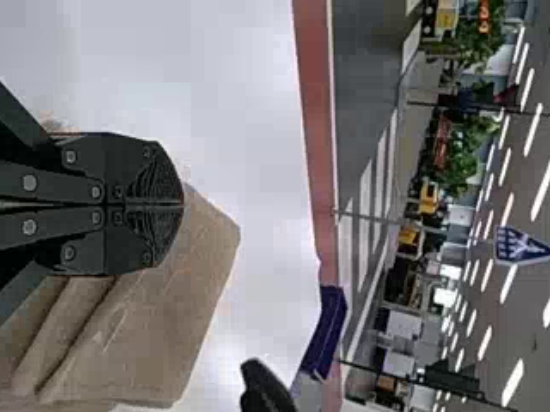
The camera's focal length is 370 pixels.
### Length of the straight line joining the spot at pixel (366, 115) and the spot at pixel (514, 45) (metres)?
7.25 m

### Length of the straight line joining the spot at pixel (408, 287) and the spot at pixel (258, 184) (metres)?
8.82 m

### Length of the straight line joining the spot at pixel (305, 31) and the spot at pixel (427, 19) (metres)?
5.73 m

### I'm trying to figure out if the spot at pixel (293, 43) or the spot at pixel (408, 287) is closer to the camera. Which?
The spot at pixel (293, 43)

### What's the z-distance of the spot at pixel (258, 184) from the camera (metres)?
0.52 m

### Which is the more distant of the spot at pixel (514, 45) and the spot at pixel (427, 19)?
The spot at pixel (514, 45)

